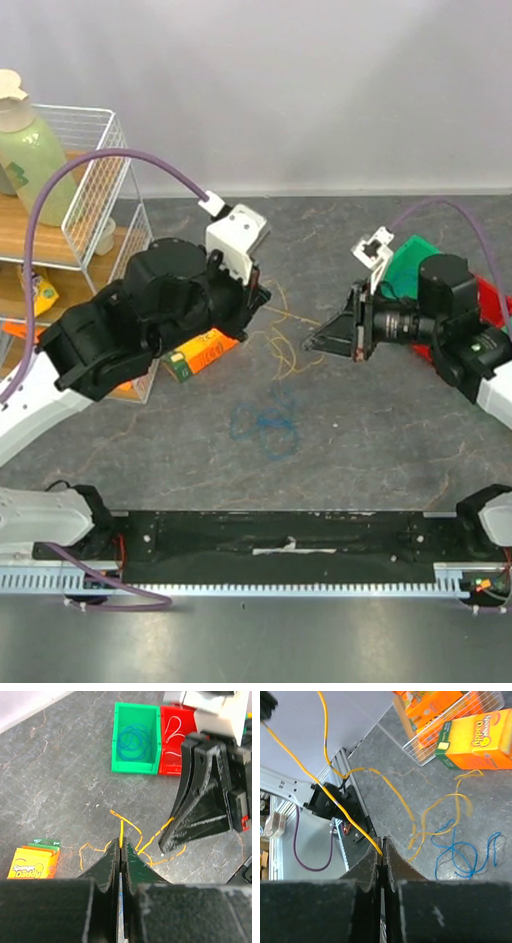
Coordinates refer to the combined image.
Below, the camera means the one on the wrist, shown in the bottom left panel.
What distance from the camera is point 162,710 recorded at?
0.543m

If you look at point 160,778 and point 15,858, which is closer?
point 15,858

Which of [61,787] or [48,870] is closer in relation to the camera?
[48,870]

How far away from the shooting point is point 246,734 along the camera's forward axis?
0.211 m

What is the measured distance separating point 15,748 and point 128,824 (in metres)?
0.381

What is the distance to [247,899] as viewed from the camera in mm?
32

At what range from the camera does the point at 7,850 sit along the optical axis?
475 millimetres

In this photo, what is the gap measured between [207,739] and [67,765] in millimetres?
440

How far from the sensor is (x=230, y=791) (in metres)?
0.197

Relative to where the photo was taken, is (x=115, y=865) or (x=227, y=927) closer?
(x=227, y=927)

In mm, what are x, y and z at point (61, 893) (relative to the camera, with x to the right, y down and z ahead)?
(-10, 12, 33)

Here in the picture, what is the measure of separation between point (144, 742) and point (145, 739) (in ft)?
0.038

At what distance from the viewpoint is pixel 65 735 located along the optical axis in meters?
0.591

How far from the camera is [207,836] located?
232 millimetres

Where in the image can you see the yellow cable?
[121,828]

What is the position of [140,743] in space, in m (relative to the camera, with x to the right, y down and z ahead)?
(0.042, -0.213, 0.594)

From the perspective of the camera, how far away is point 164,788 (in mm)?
558

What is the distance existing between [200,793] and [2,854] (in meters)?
0.465
